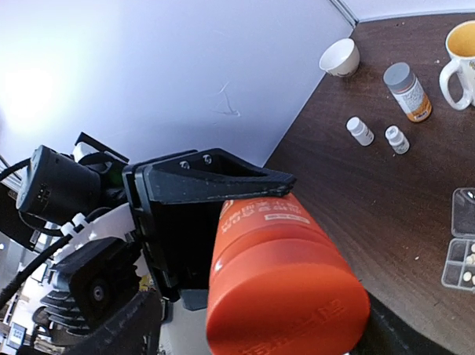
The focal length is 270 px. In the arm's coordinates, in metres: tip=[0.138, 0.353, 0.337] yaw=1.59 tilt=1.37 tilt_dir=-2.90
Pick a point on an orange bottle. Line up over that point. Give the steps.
Orange bottle: at (286, 296)
Spot straight below the gripper: (441, 331)
Gap right in the image ≈ 0.029 m, after correcting for the viewing angle (in raw pixels, the point is left of the landing spot)
Gap up in the image ≈ -0.008 m, after correcting for the viewing angle (in raw pixels, the point is above the landing spot)
Image right, in the arm's axes = (cos(yaw), sin(yaw)) = (cos(1.59), sin(1.59)) = (-0.019, 1.000)
Image up, in the arm's axes = (-sin(yaw), cos(yaw)) = (-1.000, -0.019)
Move = gap right × image right + gap up × image up = 0.029 × (-0.019, 1.000) + (-0.008) × (-1.000, -0.019) = (0.007, 0.029) m
Target = tip + move = (0.138, 0.353) + (0.007, 0.029) = (0.145, 0.382) m
Distance to move = √(0.007² + 0.029²) = 0.030 m
Lined up before the move (within 0.02 m)? 0.030 ≥ 0.02, so no
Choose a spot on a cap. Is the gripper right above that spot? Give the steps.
Cap: at (398, 76)
Spot straight below the gripper: (441, 331)
Gap right in the image ≈ 0.138 m, after correcting for the viewing angle (in raw pixels, the point is left of the landing spot)
Gap up in the image ≈ 0.337 m
Image right, in the arm's axes = (cos(yaw), sin(yaw)) = (cos(1.59), sin(1.59)) = (-0.019, 1.000)
Image up, in the arm's axes = (-sin(yaw), cos(yaw)) = (-1.000, -0.019)
Move = gap right × image right + gap up × image up = 0.138 × (-0.019, 1.000) + 0.337 × (-1.000, -0.019) = (-0.340, 0.132) m
Target = tip + move = (0.138, 0.353) + (-0.340, 0.132) = (-0.202, 0.485) m
Distance to move = √((-0.340)² + 0.132²) = 0.365 m
Lined up (within 0.02 m)? 0.365 ≥ 0.02, so no
